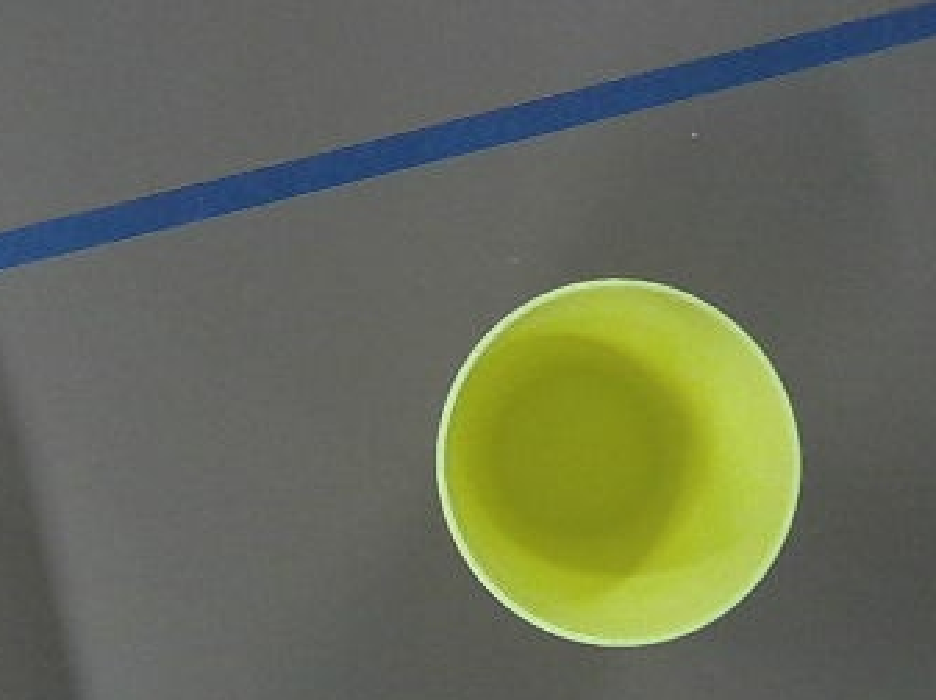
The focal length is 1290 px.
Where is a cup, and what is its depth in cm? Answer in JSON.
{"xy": [620, 456], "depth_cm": 33.4}
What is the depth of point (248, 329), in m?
0.350
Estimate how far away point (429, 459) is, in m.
0.345
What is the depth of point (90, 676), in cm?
34.1
